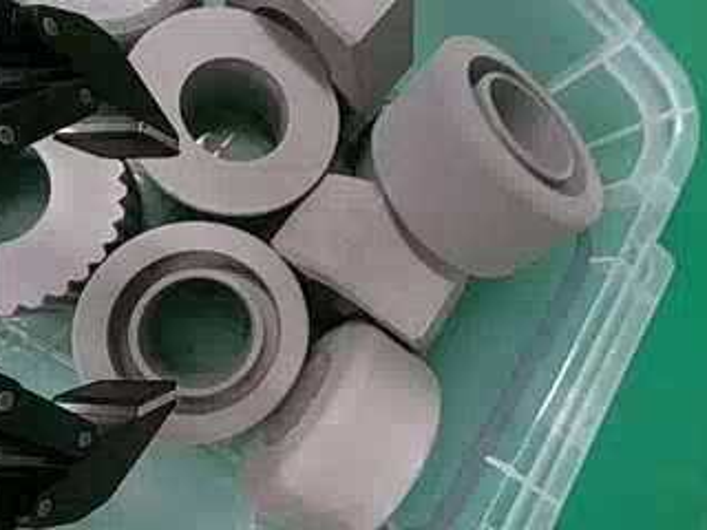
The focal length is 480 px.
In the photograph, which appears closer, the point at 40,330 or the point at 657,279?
the point at 657,279

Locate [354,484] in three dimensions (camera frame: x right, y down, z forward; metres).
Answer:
(0.001, 0.085, 0.183)

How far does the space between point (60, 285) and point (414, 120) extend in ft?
0.523

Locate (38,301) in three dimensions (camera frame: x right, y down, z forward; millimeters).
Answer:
(-128, 15, 201)

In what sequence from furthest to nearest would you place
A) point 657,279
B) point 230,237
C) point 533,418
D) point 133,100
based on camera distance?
point 230,237 > point 657,279 > point 533,418 > point 133,100

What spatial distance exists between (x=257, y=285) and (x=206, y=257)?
0.027 metres

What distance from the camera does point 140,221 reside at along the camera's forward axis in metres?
0.250

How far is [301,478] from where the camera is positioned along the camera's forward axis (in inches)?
7.09

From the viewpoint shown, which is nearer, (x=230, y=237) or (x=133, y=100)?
(x=133, y=100)

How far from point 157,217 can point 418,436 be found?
175mm

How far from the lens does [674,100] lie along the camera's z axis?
19.7cm

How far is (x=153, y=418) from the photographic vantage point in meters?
0.142

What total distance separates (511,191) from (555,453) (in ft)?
0.322

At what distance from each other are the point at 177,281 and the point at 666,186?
8.51 inches

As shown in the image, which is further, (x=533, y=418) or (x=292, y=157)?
(x=292, y=157)

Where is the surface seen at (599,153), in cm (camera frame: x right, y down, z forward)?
(12.4, -5.6, 23.2)

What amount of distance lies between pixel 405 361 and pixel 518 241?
73 mm

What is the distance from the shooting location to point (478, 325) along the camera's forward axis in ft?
0.770

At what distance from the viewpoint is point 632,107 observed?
21.0 centimetres

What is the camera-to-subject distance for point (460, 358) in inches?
9.12

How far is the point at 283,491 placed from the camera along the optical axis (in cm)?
18.2

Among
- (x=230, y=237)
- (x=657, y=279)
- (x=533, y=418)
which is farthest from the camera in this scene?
(x=230, y=237)

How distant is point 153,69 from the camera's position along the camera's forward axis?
220 millimetres
